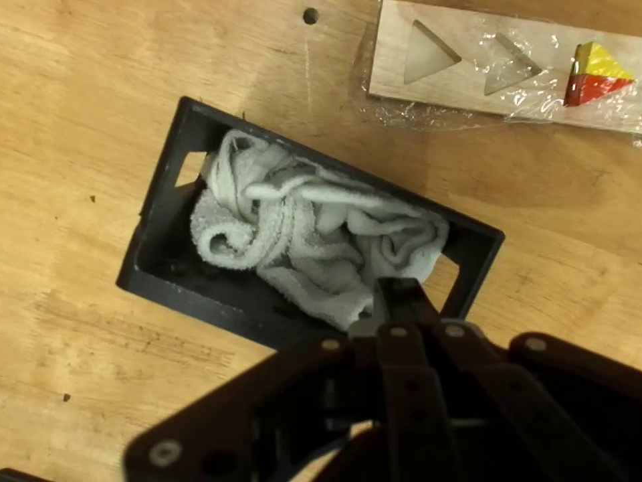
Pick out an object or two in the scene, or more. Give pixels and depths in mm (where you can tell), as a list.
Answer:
- wooden board [551,80]: 292 mm
- cloth [308,234]

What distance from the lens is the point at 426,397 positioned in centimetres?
9.4

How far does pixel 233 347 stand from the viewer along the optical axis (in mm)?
337

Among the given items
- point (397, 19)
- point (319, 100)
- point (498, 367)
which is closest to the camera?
point (498, 367)

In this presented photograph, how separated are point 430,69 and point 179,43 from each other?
15.2 cm

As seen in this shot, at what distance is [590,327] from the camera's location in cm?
34.2

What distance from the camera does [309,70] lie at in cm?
30.3

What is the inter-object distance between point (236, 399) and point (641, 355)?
34.9cm

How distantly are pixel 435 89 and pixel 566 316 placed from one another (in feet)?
0.590

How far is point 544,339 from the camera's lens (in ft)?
0.398

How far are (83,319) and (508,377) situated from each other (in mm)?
305

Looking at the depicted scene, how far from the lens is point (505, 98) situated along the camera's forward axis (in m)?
0.293

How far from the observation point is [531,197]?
0.323m

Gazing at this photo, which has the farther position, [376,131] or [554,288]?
[554,288]

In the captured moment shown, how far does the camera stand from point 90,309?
1.079 feet

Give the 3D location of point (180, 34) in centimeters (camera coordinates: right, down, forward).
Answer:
(-8.6, -12.5, 29.7)

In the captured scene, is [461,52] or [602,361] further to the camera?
[461,52]

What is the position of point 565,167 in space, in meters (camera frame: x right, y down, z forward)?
(0.157, -0.047, 0.320)
